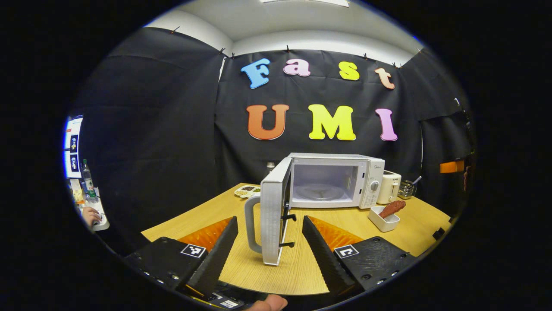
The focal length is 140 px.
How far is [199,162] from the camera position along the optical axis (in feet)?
2.641

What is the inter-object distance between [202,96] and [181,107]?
0.584 feet

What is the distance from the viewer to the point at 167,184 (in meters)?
0.625

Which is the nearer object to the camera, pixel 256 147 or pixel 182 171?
pixel 182 171

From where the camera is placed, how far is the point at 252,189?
27.79 inches

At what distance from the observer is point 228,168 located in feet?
3.087

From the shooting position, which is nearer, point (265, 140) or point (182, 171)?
point (182, 171)

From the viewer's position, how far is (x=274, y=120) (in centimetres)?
91.2

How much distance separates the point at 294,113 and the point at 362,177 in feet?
2.153

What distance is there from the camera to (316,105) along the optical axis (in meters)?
0.876

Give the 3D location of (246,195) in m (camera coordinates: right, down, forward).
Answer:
(-0.131, 0.207, 0.623)

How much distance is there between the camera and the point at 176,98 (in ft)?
2.059

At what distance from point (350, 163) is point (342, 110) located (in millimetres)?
594

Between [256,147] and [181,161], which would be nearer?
[181,161]

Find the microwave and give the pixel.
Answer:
(334, 181)

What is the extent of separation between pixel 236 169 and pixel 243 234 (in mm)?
669

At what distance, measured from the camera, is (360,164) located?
446mm

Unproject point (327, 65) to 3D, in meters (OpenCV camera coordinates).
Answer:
(0.432, -0.848, 0.822)
